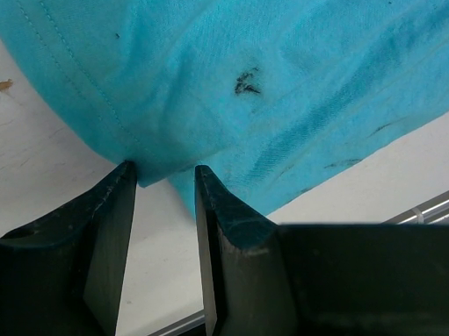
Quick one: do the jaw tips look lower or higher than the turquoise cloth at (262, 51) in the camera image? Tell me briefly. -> In the camera image, the jaw tips appear lower than the turquoise cloth at (262, 51).
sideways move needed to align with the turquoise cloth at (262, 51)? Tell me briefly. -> 3.8 cm right to line up with the turquoise cloth.
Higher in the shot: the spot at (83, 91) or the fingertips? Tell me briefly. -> In the shot, the spot at (83, 91) appears higher than the fingertips.
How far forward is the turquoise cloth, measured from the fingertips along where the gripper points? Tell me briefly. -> 2.5 cm more.
